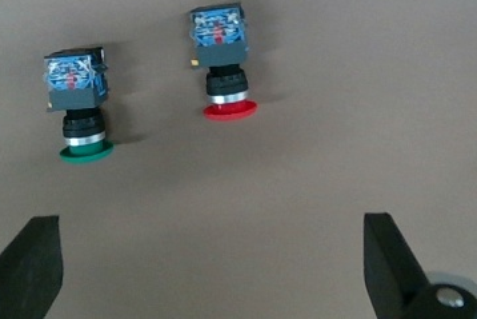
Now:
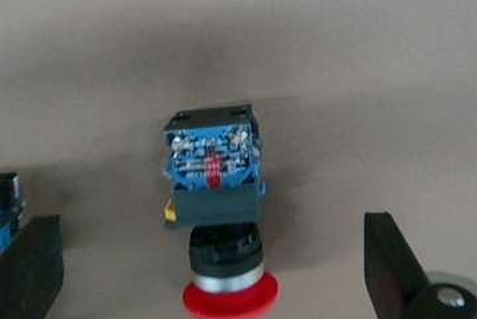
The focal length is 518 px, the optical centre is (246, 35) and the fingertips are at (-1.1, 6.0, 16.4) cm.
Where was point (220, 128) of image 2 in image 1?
[221, 11]
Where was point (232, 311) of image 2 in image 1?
[229, 113]
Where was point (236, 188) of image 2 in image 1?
[231, 44]
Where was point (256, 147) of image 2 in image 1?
[242, 22]
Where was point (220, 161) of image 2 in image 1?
[222, 29]
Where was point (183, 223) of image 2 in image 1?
[202, 66]
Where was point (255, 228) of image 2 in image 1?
[243, 70]
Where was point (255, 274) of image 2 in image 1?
[243, 94]
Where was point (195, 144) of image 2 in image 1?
[207, 20]
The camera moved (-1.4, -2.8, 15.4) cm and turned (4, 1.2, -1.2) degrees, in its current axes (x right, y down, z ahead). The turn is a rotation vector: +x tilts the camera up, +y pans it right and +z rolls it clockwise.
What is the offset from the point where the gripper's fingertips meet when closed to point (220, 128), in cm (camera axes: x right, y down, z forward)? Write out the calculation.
Same point in image 1: (221, 11)
Lens distortion: small
Without the rotation = (221, 11) rotated by (-4, -1.2, 1.2) degrees = (210, 47)
Shift in y = 47 - 128 = -81 px
Pixels from centre = 47 - 35 = 12 px
Depth = (focal length * move down - pixels from centre * move ahead) / shift = (518 * (-2.8) - 12 * 15.4) / (-81) = (-1450.4 - 184.8) / (-81) = -1635.2 / (-81) = 20.2 cm
Right of the camera = (x - centre x) * depth / focal length = (220 - 246) * 20.2 / 518 = -1.0 cm
Down from the camera = (y - centre y) * depth / focal length = (128 - 35) * 20.2 / 518 = 3.6 cm
Offset = (right, down, depth) - fingertips = (-1.0, 3.6, 20.2) - (-1.1, 6.0, 16.4) = (0.1, -2.4, 3.8) cm
Between the fingers? no
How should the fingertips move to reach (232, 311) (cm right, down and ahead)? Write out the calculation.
Same point in image 1: (229, 113)
Lens distortion: small
Without the rotation = (229, 113) rotated by (-4, -1.2, 1.2) degrees = (216, 150)
Shift in y = 150 - 311 = -161 px
Pixels from centre = 150 - 35 = 115 px
Depth = (focal length * move down - pixels from centre * move ahead) / shift = (518 * (-2.8) - 115 * 15.4) / (-161) = (-1450.4 - 1771) / (-161) = -3221.4 / (-161) = 20.0 cm
Right of the camera ~ -0.6 cm
Down from the camera ~ 10.8 cm
Offset = (right, down, depth) - fingertips = (-0.6, 10.8, 20.0) - (-1.1, 6.0, 16.4) = (0.5, 4.8, 3.6) cm
Between the fingers? no
